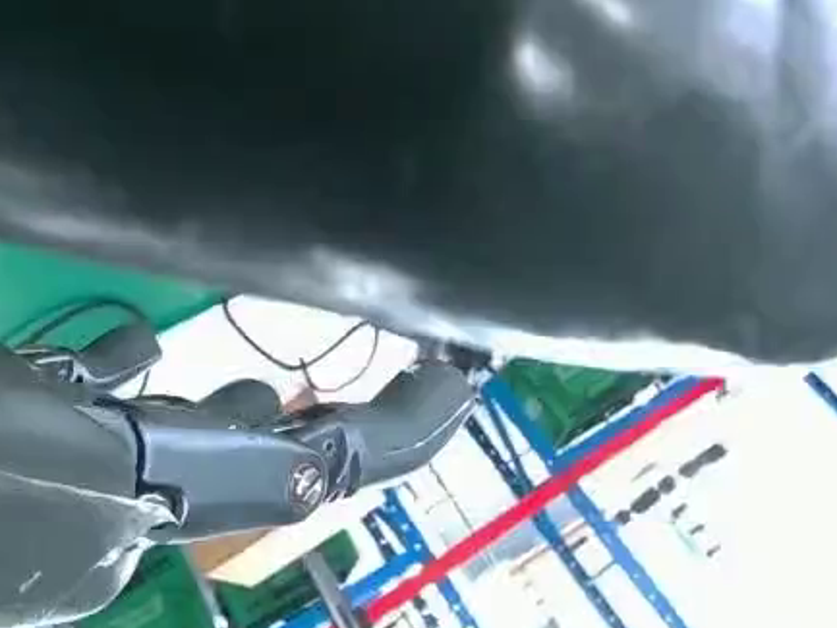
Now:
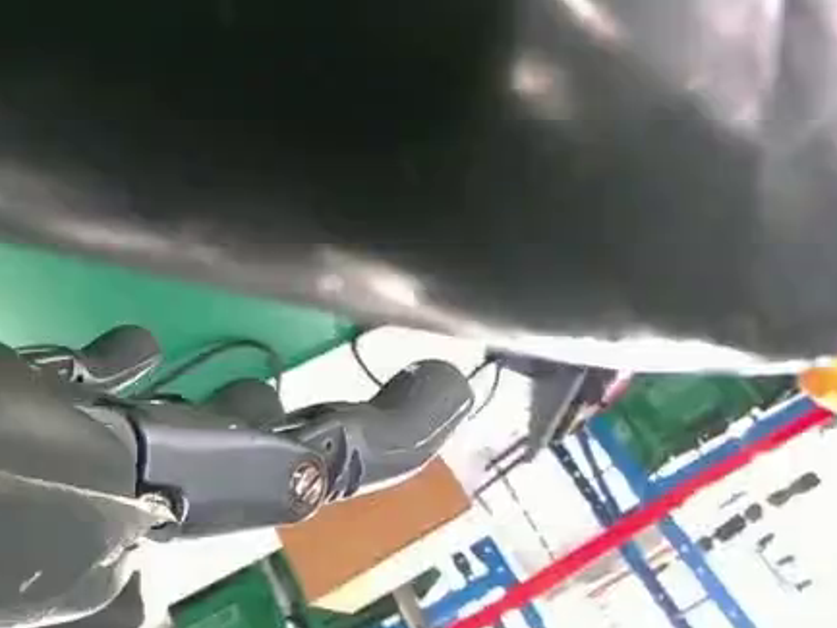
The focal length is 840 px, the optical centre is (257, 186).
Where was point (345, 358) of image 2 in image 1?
[220, 323]
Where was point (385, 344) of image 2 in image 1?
[262, 307]
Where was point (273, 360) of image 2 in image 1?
[143, 321]
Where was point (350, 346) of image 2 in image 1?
[222, 310]
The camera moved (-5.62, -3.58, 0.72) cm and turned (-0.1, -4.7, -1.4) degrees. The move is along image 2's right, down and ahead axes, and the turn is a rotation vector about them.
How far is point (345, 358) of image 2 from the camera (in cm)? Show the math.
Same point in image 1: (220, 323)
Lens distortion: small
Corrected for the turn = (220, 323) rotated by (0.1, 4.7, 1.4) degrees = (286, 321)
Parallax in x = 286 - 345 = -59 px
Pixels from centre = 286 - 257 = 29 px
Depth = (focal length · move right - pixels from centre · move ahead) / parallax = (840 · (-5.62) - 29 · 0.72) / (-59) = (-4720.8 - 20.88) / (-59) = -4741.68 / (-59) = 80.4 cm
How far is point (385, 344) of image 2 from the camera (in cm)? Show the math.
Same point in image 1: (262, 307)
Lens distortion: small
Corrected for the turn = (262, 307) rotated by (0.1, 4.7, 1.4) degrees = (328, 307)
Parallax in x = 328 - 385 = -57 px
Pixels from centre = 328 - 257 = 71 px
Depth = (focal length · move right - pixels from centre · move ahead) / parallax = (840 · (-5.62) - 71 · 0.72) / (-57) = (-4720.8 - 51.12) / (-57) = -4771.92 / (-57) = 83.7 cm
